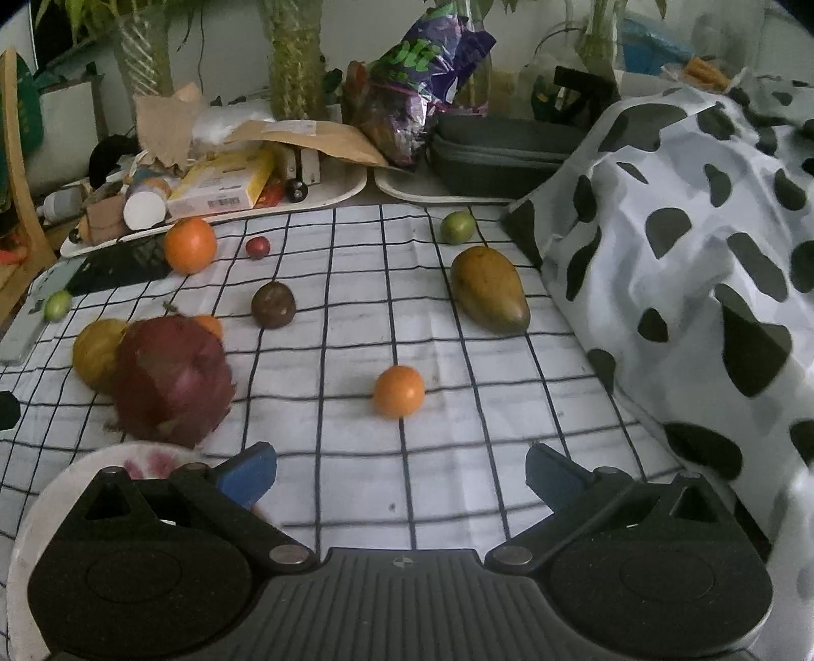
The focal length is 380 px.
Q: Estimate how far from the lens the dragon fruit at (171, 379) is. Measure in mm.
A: 159 mm.
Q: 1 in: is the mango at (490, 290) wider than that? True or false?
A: True.
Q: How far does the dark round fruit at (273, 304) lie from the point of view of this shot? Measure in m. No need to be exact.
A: 0.25 m.
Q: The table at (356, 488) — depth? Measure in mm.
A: 185 mm.
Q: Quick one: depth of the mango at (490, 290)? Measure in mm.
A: 246 mm.
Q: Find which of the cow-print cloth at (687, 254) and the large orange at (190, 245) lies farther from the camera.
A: The large orange.
